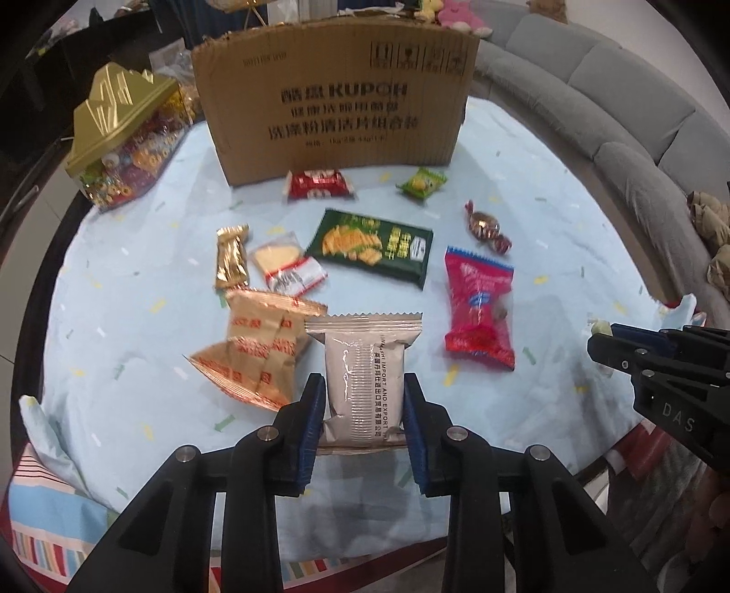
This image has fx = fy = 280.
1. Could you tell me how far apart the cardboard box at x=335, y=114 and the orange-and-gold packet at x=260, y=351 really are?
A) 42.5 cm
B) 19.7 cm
B
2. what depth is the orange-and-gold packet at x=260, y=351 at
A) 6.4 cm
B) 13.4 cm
B
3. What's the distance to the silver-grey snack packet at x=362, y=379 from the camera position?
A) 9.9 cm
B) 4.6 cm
A
